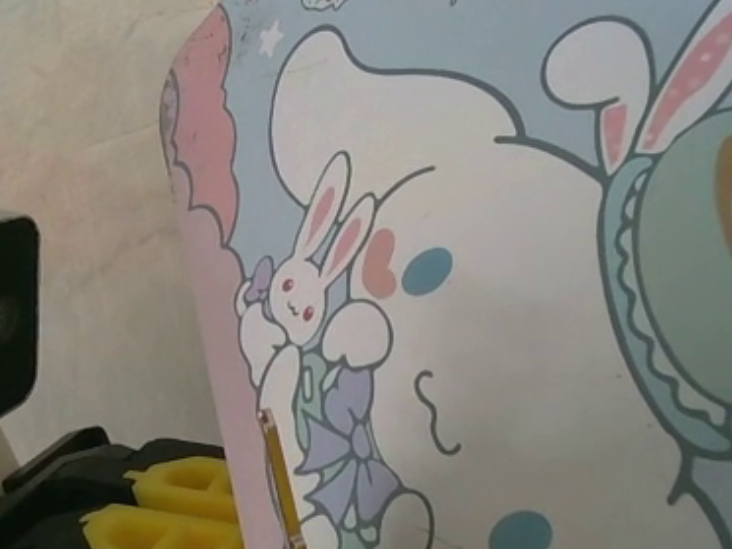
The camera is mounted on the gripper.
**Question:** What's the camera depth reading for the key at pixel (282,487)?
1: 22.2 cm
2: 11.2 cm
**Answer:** 2

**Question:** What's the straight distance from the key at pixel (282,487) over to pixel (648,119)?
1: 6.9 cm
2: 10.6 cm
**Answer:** 1

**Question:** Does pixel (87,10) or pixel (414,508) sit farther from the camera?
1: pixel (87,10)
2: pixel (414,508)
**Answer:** 1

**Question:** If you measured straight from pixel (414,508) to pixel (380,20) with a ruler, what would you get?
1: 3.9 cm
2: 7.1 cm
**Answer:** 2

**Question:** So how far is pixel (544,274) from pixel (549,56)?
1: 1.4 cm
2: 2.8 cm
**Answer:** 2

